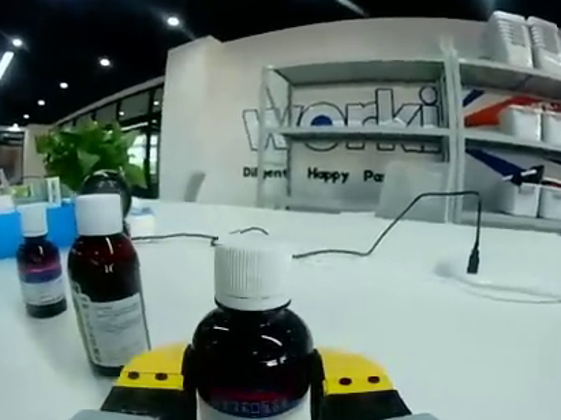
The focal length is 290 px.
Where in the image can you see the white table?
[523,352]

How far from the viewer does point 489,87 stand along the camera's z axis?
182.9cm

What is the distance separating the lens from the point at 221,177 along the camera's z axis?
3.179m

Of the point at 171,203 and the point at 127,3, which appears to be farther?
the point at 127,3

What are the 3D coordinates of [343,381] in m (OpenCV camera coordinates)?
(0.021, 0.054, 0.079)

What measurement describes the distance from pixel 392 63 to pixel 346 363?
2350mm

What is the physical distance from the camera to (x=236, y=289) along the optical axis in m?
0.091

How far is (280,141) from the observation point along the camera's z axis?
9.247 feet

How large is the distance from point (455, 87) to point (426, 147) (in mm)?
707

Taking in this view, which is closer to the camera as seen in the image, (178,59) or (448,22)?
(448,22)

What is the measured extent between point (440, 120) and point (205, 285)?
2.516 metres

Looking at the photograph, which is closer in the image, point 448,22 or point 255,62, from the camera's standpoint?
point 448,22

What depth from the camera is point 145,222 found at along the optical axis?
0.511 meters

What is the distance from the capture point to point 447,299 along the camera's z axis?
0.924ft

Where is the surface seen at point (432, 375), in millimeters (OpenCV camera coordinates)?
(108, 115, 158)

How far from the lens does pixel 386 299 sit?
29.5 cm

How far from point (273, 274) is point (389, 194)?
174.5 centimetres

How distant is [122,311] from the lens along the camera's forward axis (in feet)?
0.465
